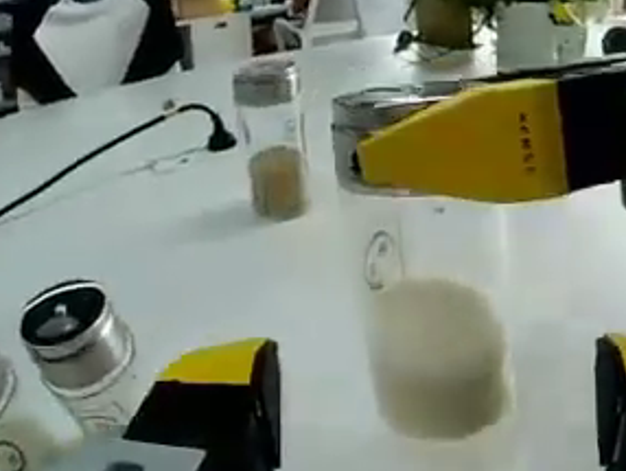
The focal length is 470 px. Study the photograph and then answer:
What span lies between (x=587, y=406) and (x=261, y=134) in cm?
29.9

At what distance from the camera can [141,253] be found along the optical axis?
371 mm

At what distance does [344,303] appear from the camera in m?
0.305

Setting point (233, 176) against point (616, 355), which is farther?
point (233, 176)

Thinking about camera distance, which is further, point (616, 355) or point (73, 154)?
point (73, 154)

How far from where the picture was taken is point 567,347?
0.241 m

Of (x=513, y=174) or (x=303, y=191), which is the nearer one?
(x=513, y=174)

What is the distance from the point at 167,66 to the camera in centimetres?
112.3

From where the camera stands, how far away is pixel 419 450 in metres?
0.204

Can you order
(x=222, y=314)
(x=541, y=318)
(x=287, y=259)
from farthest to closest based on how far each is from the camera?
(x=287, y=259) → (x=222, y=314) → (x=541, y=318)

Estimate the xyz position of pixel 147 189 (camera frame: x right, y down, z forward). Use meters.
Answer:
(-0.179, -0.041, 0.472)

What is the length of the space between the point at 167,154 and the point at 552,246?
446 millimetres

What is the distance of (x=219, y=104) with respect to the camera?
28.75 inches

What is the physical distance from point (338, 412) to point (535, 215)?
0.257m

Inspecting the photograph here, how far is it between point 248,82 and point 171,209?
6.01 inches

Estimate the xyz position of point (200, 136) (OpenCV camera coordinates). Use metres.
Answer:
(-0.155, -0.124, 0.599)

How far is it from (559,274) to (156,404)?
0.970 ft

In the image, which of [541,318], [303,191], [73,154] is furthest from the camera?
[73,154]

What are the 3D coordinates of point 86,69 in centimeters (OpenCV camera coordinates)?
(-58.9, -36.4, 100.1)

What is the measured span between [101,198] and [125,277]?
0.154m

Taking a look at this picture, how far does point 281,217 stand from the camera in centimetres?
40.1

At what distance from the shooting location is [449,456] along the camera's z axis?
19.8 centimetres

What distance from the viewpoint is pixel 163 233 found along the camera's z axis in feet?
1.298
